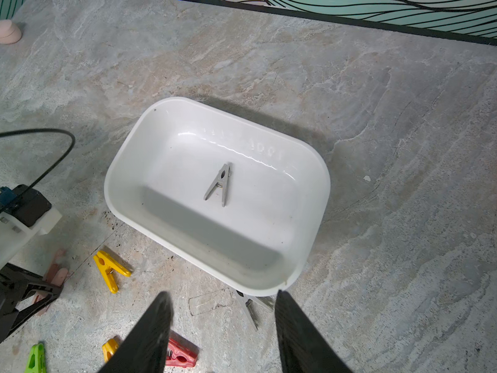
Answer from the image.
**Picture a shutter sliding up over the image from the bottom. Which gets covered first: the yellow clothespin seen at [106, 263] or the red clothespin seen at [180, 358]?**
the red clothespin

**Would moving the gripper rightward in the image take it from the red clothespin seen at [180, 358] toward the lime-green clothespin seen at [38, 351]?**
no

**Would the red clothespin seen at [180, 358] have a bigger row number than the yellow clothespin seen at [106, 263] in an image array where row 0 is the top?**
yes

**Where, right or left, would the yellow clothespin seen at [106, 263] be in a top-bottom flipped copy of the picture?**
left

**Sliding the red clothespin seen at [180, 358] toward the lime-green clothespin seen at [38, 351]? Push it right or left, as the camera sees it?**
left

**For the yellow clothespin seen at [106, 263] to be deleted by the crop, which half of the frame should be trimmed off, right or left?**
left

